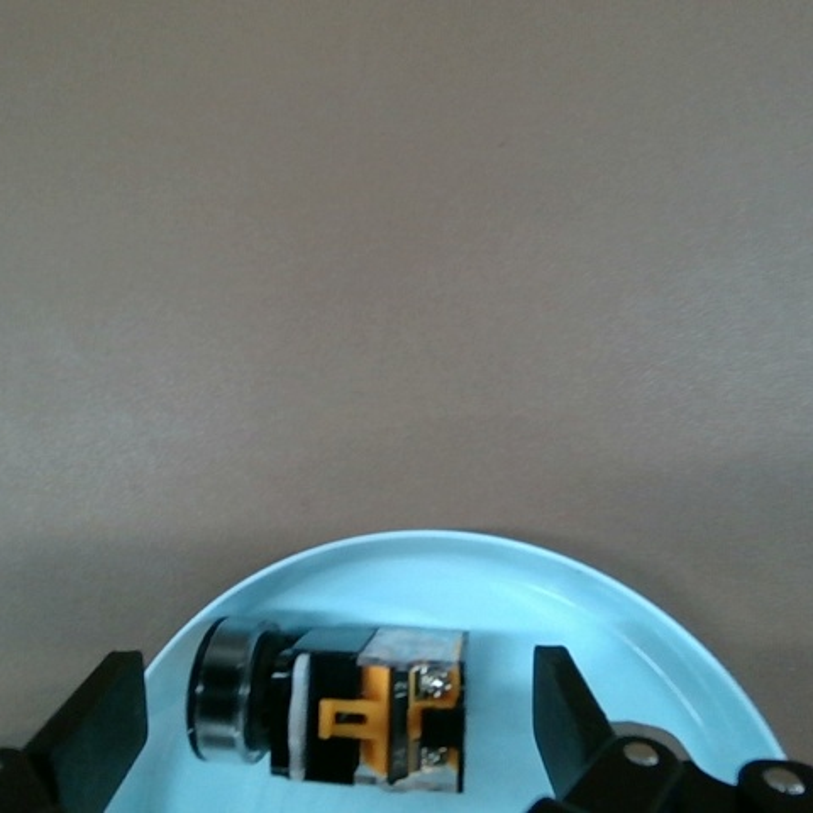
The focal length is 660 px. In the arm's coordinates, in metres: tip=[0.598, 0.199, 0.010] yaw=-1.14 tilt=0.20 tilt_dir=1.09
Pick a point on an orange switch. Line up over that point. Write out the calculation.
Orange switch: pixel (339, 710)
Going straight down, the gripper lands at: (343, 661)
Error right in the picture ≈ 0.003 m
Error up in the picture ≈ -0.006 m
Picture right, in the arm's axes = (cos(yaw), sin(yaw)) = (cos(-1.14), sin(-1.14)) = (0.418, -0.909)
Picture up, in the arm's axes = (-sin(yaw), cos(yaw)) = (0.909, 0.418)
Move = error right × picture right + error up × picture up = 0.003 × (0.418, -0.909) + (-0.006) × (0.909, 0.418) = (-0.004, -0.005) m
Target = tip + move = (0.598, 0.199) + (-0.004, -0.005) = (0.594, 0.194) m
Distance to move = √((-0.004)² + (-0.005)²) = 0.006 m
Lined up already (within 0.02 m)? 0.006 < 0.02, so yes
